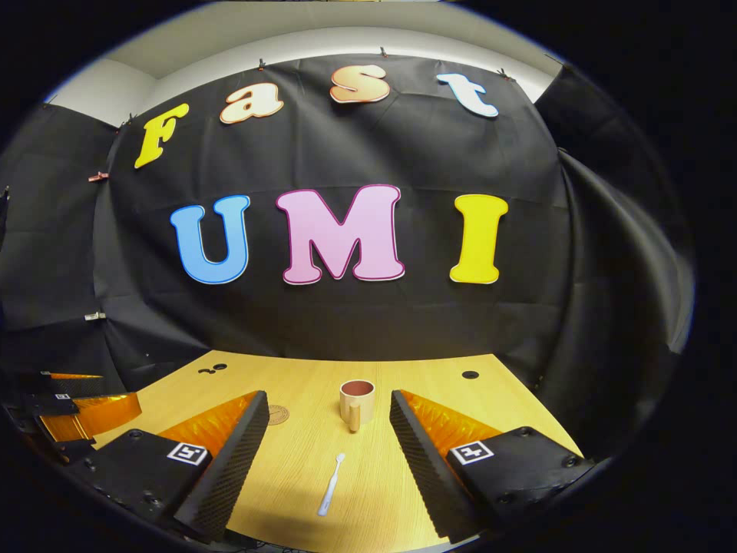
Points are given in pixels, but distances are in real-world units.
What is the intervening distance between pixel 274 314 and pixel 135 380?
775 mm

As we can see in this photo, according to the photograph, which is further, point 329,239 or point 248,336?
point 248,336

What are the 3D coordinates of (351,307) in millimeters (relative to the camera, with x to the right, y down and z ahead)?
(-49, 107, 749)

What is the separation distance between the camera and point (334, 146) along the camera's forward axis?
25.20 inches

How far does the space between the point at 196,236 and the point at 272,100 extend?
1.958ft

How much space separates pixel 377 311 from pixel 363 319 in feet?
0.17

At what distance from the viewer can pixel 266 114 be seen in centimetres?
59.9

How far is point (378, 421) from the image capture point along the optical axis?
0.47 metres

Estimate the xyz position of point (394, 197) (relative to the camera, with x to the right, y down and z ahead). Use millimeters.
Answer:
(80, -254, 677)

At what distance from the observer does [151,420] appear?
0.33 m

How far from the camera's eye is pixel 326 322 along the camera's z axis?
768mm

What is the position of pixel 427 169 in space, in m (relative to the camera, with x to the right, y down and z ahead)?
(0.188, -0.360, 0.666)

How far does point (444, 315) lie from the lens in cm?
76.1

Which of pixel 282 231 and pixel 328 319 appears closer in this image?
pixel 282 231

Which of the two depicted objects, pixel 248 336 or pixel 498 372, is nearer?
pixel 498 372

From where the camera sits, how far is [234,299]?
74.0cm

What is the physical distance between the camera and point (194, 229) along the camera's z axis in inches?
25.46

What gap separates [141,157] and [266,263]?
0.78 m

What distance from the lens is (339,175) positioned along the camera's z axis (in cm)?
65.8

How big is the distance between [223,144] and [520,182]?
1.01 meters

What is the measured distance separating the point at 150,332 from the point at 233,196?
0.73m
